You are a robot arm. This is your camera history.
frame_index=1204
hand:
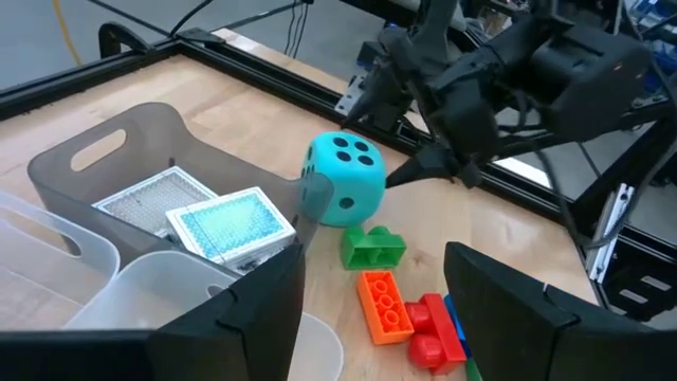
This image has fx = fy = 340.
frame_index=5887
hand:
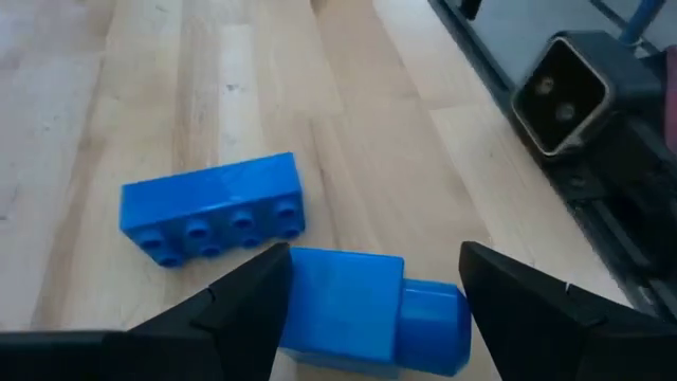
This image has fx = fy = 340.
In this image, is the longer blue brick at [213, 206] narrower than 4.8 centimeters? Yes
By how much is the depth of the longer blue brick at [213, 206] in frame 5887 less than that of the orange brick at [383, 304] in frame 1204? 19.6 centimeters
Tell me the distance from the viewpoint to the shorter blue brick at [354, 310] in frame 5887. 9.7 centimeters
